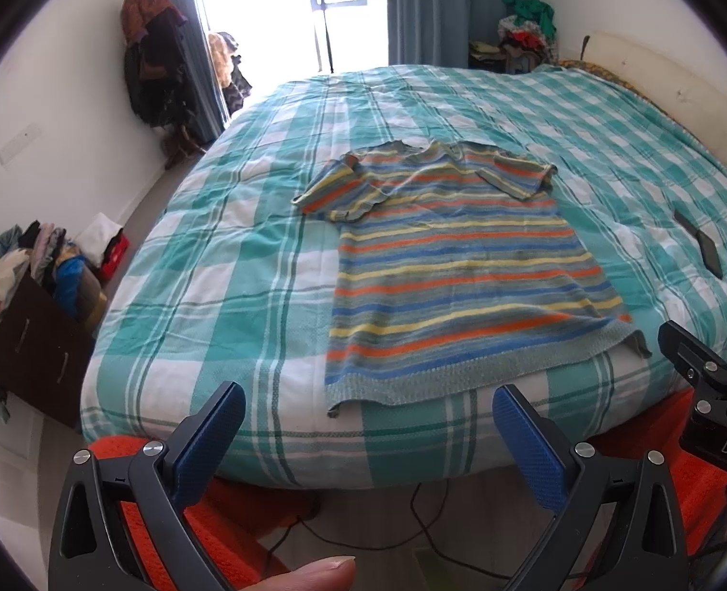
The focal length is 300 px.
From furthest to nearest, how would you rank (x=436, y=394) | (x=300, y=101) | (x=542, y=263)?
1. (x=300, y=101)
2. (x=542, y=263)
3. (x=436, y=394)

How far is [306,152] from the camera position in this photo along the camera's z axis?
1.990ft

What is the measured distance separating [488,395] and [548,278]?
0.595 ft

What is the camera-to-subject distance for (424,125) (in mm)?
657

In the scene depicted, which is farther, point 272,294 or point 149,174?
point 149,174

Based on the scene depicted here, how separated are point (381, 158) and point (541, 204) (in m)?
0.31

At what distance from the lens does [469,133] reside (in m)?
0.63

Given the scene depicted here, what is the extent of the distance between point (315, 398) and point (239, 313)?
0.16 metres

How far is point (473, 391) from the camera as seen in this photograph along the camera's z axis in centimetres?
23.4

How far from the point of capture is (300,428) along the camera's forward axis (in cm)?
23.7

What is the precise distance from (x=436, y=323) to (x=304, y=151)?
1.726ft

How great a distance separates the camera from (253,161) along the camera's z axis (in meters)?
0.61

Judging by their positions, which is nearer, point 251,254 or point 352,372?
point 352,372

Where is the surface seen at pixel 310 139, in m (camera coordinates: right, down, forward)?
(-0.133, -0.384, 0.654)

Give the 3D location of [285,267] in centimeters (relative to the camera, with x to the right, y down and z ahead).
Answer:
(-10.3, -3.7, 38.0)

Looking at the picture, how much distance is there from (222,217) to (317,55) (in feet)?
9.01

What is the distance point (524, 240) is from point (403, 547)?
685 millimetres

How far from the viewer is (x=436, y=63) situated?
1.72 metres

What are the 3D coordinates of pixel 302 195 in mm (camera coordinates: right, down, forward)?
(-103, -169, 472)

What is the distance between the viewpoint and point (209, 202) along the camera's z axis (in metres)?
0.53

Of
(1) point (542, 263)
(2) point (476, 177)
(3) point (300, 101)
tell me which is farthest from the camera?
(3) point (300, 101)

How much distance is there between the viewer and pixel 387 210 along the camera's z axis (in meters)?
0.44

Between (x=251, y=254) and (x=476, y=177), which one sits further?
(x=476, y=177)
